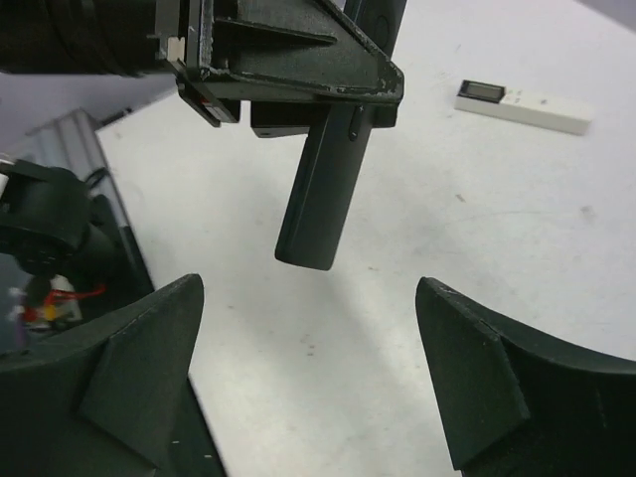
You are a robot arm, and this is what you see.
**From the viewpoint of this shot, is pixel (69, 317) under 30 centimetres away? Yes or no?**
No.

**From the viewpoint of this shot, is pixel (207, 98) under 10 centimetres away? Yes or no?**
No.

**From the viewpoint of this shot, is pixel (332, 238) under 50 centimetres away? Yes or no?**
Yes.

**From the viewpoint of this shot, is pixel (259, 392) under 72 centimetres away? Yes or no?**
Yes.

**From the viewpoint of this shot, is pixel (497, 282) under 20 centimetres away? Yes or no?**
No.

